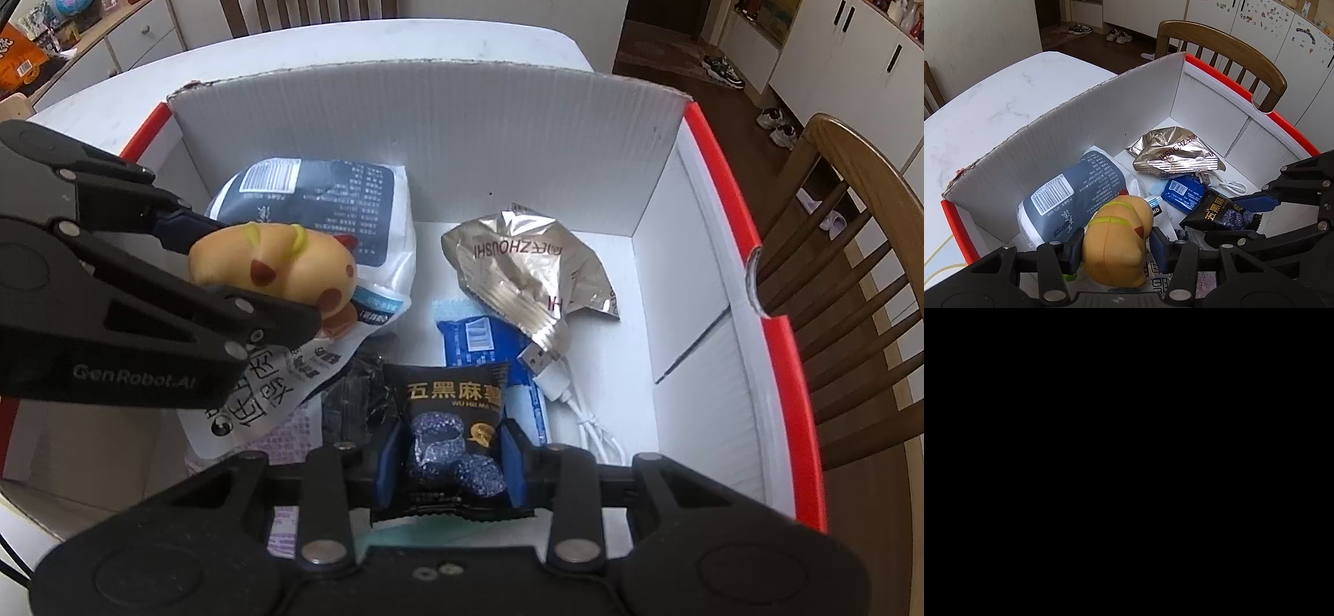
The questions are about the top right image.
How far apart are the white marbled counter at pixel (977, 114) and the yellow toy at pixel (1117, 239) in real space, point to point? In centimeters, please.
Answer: 34.5 centimeters
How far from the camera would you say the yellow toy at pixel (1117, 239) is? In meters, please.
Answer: 0.121 meters
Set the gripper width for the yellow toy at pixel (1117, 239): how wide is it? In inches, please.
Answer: 1.5 inches
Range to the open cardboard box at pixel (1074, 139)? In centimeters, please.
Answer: 18.5 centimeters
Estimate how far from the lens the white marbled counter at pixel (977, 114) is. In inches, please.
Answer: 12.0 inches
